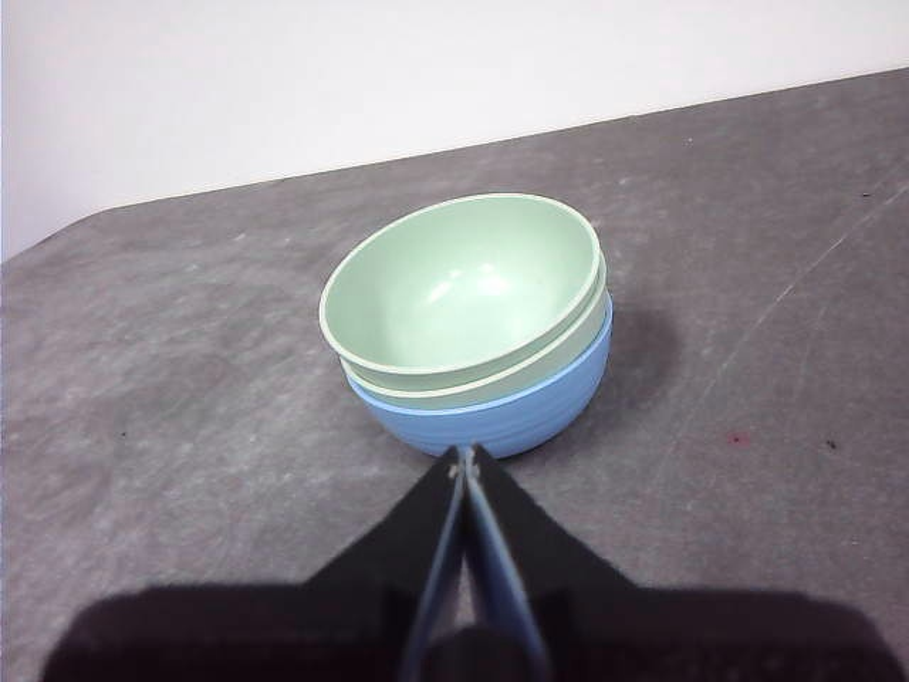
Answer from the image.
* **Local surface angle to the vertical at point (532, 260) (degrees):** 2
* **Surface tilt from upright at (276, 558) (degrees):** 90
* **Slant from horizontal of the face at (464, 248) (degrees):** 71
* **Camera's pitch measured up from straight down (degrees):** 59
